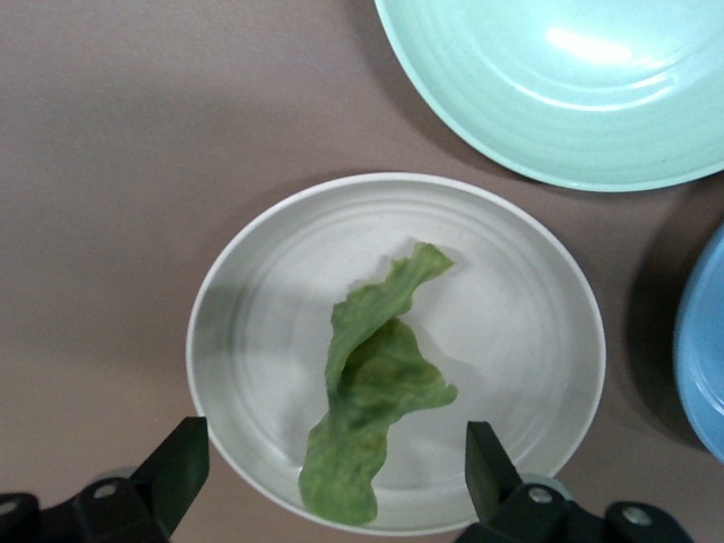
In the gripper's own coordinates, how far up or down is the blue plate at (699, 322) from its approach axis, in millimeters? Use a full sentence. The up/down move of the end effector in its own frame that lines it up with the blue plate at (699, 322) is 37 mm up.
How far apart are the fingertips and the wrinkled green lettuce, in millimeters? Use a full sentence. The wrinkled green lettuce lies roughly 42 mm from the fingertips.
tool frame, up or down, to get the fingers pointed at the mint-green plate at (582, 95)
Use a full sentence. For pointing at the mint-green plate at (582, 95), the required vertical shift in the gripper's own frame is up.
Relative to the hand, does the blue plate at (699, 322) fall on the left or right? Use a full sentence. With the gripper as reference, the blue plate at (699, 322) sits to the right.
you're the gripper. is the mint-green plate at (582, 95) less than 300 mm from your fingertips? yes
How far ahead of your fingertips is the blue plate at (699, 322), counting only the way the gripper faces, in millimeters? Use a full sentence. The forward offset of the blue plate at (699, 322) from the gripper's fingertips along the gripper's axis is 43 mm.
